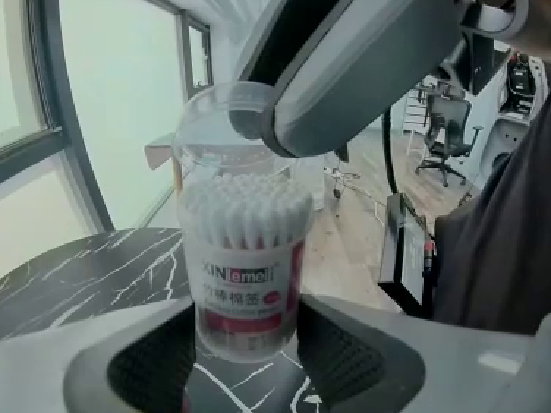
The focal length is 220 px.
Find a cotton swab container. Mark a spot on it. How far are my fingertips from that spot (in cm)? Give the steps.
Where the fingertips would meet: pixel (261, 292), depth ≈ 11.0 cm
Cotton swab container: pixel (243, 216), depth ≈ 7.4 cm
Ahead = object depth - fingertip depth = 7.4 - 11.0 = -3.6 cm
Right of the fingertips ≈ -0.9 cm
Down from the fingertips ≈ -4.5 cm
Straight-line distance = √(ahead² + right² + down²) = √((-3.6)² + (-0.9)² + (-4.5)²) = 5.8 cm
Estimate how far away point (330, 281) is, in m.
1.177
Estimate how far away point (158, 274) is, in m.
0.399
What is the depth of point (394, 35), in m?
0.042
